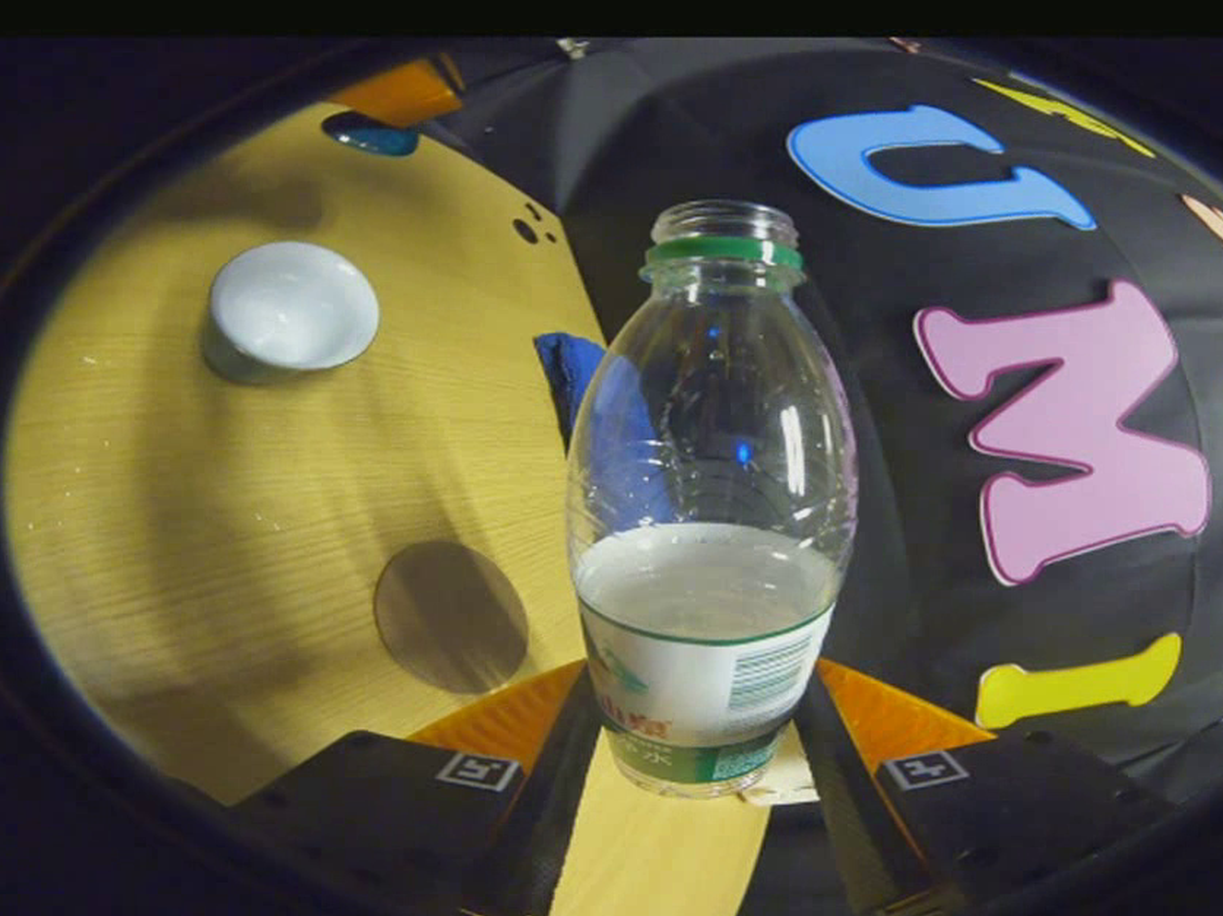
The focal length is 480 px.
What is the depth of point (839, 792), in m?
0.084
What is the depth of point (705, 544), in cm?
8.9
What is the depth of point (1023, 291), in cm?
43.8
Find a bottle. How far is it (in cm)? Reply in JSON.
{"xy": [712, 460], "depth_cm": 8.5}
